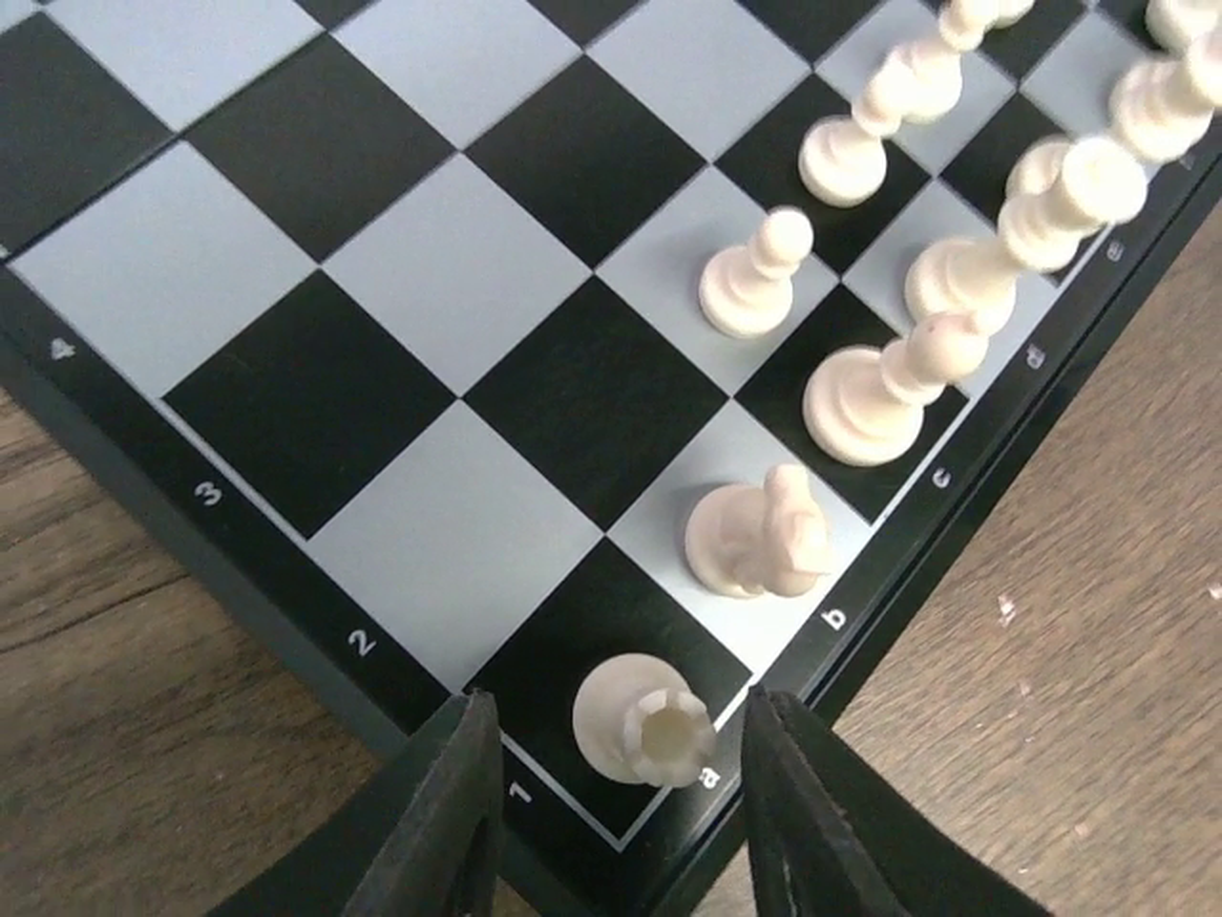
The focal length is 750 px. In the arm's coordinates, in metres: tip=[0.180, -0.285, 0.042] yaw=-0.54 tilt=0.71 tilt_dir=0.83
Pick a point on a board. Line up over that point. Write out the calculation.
Board: at (354, 262)
Where the gripper would land: (618, 735)
Error right in the image ≈ -0.041 m
Error up in the image ≈ 0.072 m
Image right, in the arm's axes = (cos(yaw), sin(yaw)) = (cos(-0.54), sin(-0.54)) = (0.858, -0.514)
Image up, in the arm's axes = (-sin(yaw), cos(yaw)) = (0.514, 0.858)
Move = error right × image right + error up × image up = -0.041 × (0.858, -0.514) + 0.072 × (0.514, 0.858) = (0.002, 0.083) m
Goal = tip + move = (0.180, -0.285) + (0.002, 0.083) = (0.182, -0.202) m
Distance to move = √(0.002² + 0.083²) = 0.083 m
Already lined up (within 0.02 m)? 0.083 ≥ 0.02, so no
